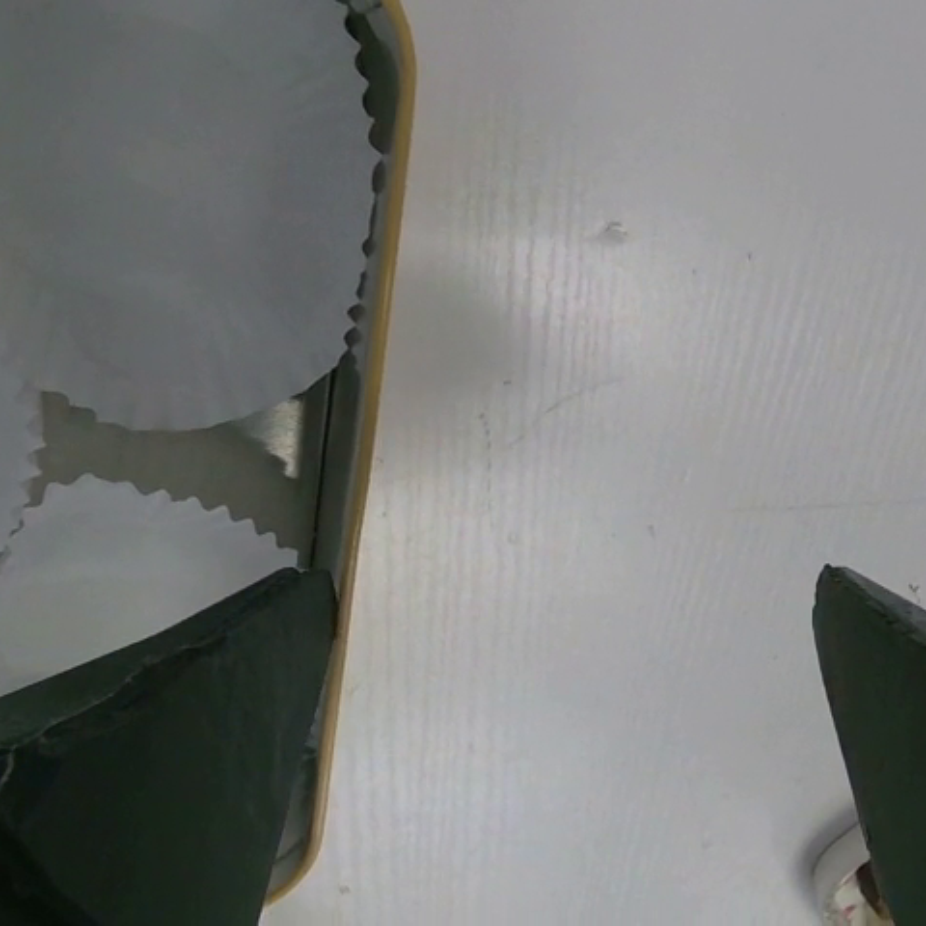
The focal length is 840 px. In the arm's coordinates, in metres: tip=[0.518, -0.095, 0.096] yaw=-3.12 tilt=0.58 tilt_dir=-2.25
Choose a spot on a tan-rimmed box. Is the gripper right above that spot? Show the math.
Tan-rimmed box: pixel (379, 232)
Spot straight below the gripper: (460, 432)
Gap right in the image ≈ -0.015 m
Gap up in the image ≈ 0.050 m
Image right, in the arm's axes = (cos(yaw), sin(yaw)) = (cos(-3.12), sin(-3.12)) = (-1.000, -0.022)
Image up, in the arm's axes = (-sin(yaw), cos(yaw)) = (0.022, -1.000)
Move = gap right × image right + gap up × image up = -0.015 × (-1.000, -0.022) + 0.050 × (0.022, -1.000) = (0.016, -0.050) m
Goal = tip + move = (0.518, -0.095) + (0.016, -0.050) = (0.534, -0.145) m
Distance to move = √(0.016² + (-0.050)²) = 0.052 m
Lined up (within 0.02 m)? 0.052 ≥ 0.02, so no
